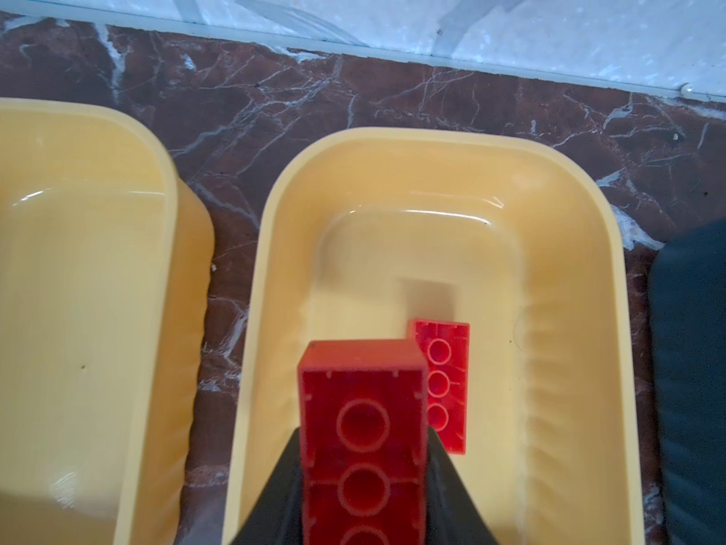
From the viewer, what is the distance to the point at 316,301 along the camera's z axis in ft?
0.63

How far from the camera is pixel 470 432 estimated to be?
0.18 m

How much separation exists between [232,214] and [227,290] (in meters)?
0.05

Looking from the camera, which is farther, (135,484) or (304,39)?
(304,39)

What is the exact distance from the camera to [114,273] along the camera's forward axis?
7.73 inches

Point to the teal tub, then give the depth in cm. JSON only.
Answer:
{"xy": [709, 377], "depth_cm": 15.0}

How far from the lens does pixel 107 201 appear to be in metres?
0.20

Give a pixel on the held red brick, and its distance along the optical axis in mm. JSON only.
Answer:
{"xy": [363, 392], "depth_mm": 66}

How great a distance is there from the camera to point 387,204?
0.20 m

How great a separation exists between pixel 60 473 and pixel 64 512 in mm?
20

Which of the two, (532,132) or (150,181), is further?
(532,132)

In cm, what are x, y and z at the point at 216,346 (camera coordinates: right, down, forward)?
(-9.2, 4.4, 19.4)

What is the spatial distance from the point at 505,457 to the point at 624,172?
196mm

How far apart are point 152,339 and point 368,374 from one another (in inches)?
4.38

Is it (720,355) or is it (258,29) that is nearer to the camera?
(720,355)

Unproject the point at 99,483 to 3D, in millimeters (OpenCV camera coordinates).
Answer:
(-153, 114, 179)

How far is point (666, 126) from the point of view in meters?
0.22

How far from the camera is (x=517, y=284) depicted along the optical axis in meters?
0.19

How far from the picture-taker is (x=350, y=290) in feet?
0.64
